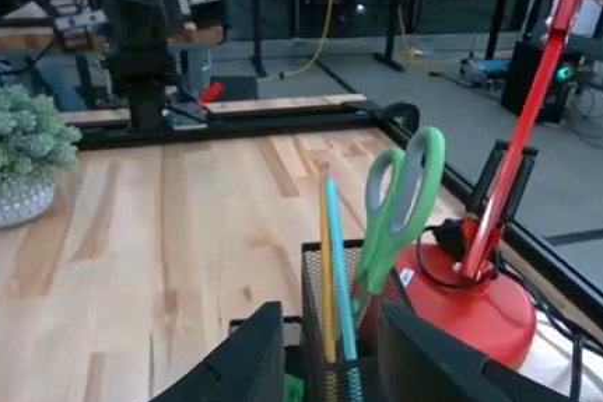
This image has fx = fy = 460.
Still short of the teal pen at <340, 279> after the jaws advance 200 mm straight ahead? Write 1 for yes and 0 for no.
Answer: 0
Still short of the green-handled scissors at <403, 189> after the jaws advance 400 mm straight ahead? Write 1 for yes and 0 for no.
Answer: 0
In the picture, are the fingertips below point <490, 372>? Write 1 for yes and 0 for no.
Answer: 0.
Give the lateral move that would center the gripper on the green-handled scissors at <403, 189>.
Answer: It's 5.2 cm right.
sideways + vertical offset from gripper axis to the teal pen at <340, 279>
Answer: It's 1.5 cm right and 6.3 cm down.
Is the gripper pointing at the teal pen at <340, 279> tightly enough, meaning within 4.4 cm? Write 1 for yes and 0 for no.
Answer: 0
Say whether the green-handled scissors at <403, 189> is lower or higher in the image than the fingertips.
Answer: The green-handled scissors at <403, 189> is higher in the image.
